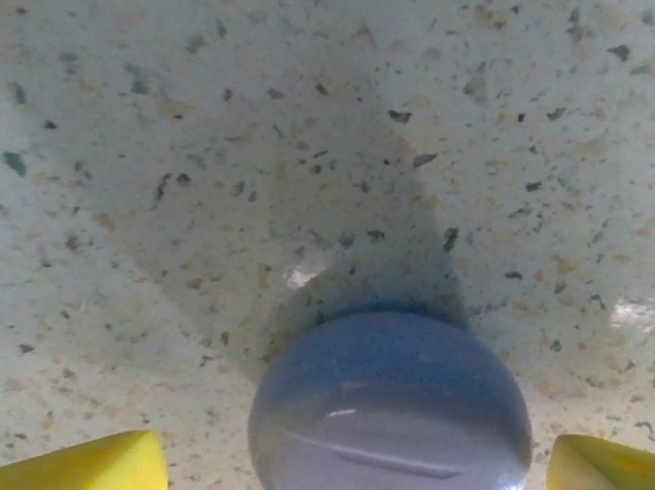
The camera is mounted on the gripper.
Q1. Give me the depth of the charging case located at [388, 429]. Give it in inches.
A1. 3.2 in.

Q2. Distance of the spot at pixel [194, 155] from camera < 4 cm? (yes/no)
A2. No.

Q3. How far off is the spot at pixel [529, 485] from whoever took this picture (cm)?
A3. 11.0 cm.

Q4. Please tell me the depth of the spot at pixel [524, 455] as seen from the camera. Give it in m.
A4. 0.084 m.

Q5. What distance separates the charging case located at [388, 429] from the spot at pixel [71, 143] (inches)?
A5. 2.7 in.

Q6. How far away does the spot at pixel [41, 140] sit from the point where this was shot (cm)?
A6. 8.8 cm.

